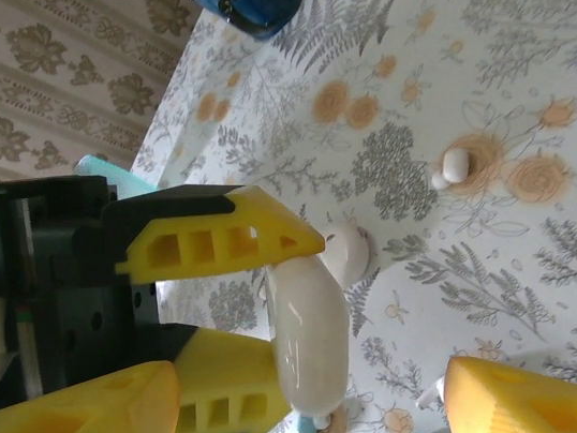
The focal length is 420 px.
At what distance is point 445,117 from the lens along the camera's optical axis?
27.5 cm

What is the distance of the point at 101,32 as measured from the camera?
63.2 centimetres

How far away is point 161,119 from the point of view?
0.616 meters

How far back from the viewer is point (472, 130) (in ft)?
0.849

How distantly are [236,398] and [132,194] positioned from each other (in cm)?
40.2

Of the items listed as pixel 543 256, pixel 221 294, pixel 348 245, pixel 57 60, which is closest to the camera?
pixel 543 256

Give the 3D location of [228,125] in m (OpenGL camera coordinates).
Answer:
(-0.067, 0.102, -0.475)

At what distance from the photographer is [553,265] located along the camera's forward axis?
0.677ft

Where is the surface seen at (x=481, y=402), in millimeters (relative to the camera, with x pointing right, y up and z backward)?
(35, -34, -74)

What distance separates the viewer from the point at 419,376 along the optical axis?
9.53 inches

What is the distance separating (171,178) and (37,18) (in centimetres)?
29.8

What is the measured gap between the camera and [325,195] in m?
0.336

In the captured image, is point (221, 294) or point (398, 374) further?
point (221, 294)

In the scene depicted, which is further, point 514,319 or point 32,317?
point 514,319

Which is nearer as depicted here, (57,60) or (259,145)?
(259,145)

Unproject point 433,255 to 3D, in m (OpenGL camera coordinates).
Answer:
(0.090, -0.024, -0.256)

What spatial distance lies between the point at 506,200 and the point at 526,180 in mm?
15

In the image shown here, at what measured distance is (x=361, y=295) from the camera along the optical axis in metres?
0.286

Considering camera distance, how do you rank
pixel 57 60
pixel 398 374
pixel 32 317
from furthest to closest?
pixel 57 60, pixel 398 374, pixel 32 317

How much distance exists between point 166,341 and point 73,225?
0.071 meters

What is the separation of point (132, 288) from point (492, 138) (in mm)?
216

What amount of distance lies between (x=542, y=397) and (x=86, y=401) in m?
0.078

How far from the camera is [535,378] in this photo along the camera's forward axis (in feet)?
0.246
